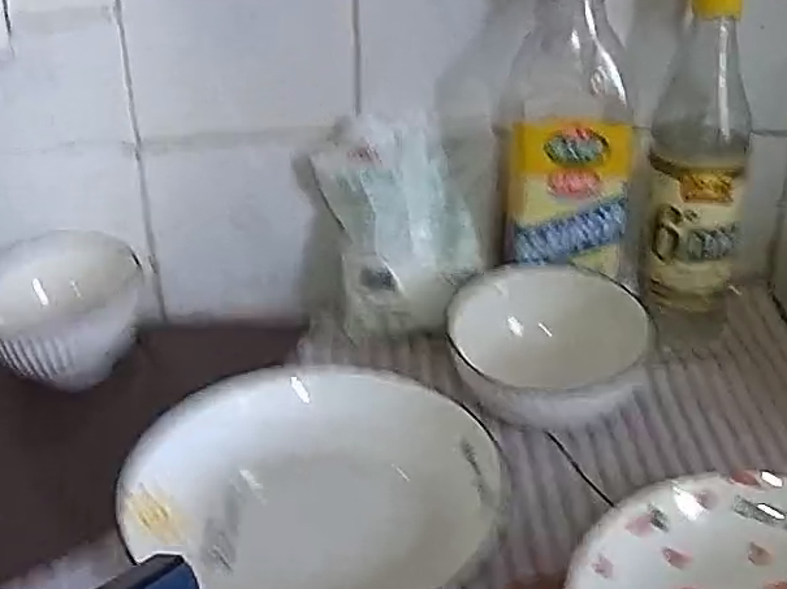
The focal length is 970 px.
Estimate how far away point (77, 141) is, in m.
0.580
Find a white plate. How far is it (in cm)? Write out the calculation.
Location: (312, 496)
Endpoints: (120, 527), (502, 468)
Span in pixels = sqrt((502 - 120)^2 + (527 - 468)^2) = 387 px
True span ≈ 20.0 cm
Depth = focal length * true span / span in pixels = 970 * 20.0 / 387 = 50.1 cm
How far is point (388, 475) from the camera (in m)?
0.530
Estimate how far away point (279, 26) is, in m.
0.558
